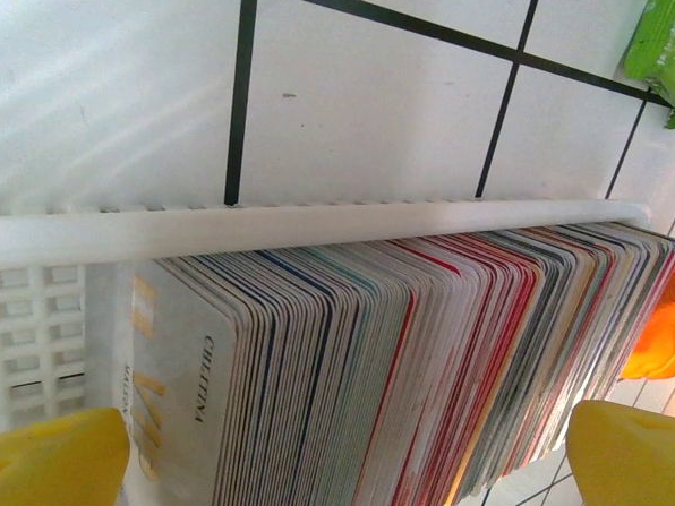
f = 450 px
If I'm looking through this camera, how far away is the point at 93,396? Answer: It's roughly 0.116 meters from the lens.
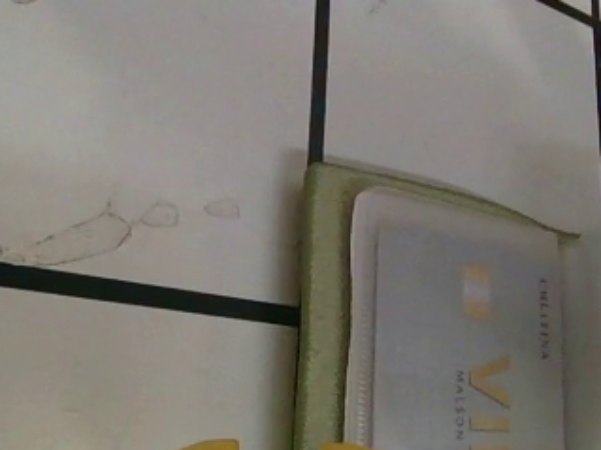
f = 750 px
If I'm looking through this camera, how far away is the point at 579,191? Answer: It's roughly 0.205 meters from the lens.
